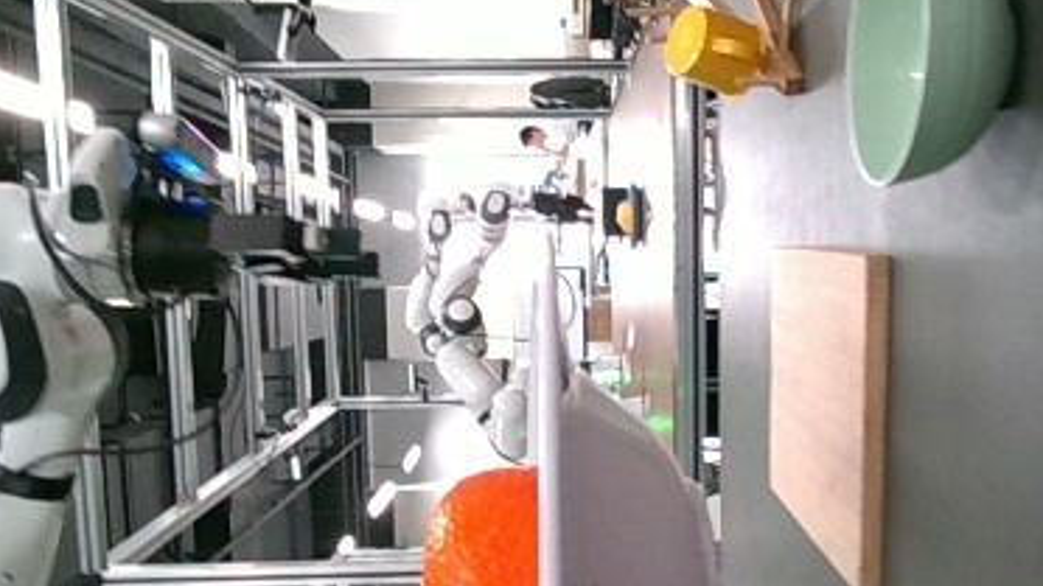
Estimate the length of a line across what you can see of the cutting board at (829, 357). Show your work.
Actual span ~ 23.3 cm
Edges: (824, 549), (833, 249)
Apparent span = sqrt((833 - 824)**2 + (549 - 249)**2) = 300 px
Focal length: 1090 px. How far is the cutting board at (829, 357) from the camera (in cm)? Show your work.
Depth = focal length * actual span / apparent span = 1090 * 23.3 / 300 = 84.7 cm
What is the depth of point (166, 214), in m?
0.795
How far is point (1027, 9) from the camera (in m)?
0.506
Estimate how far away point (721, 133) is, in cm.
143.1
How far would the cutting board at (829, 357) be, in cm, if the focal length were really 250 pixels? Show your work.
Depth = focal length * actual span / apparent span = 250 * 23.3 / 300 = 19.4 cm
